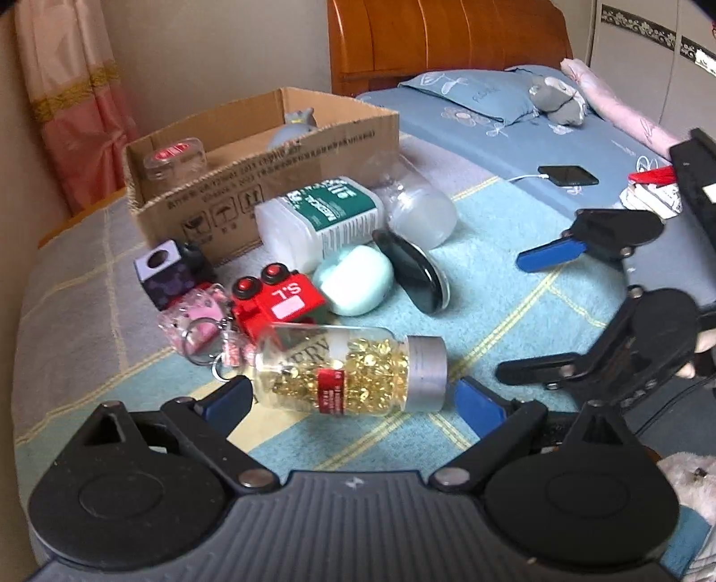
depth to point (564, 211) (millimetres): 531
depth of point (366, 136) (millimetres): 276
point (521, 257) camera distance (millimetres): 235
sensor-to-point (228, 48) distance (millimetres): 790
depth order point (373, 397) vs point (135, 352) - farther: point (135, 352)
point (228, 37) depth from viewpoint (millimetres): 761
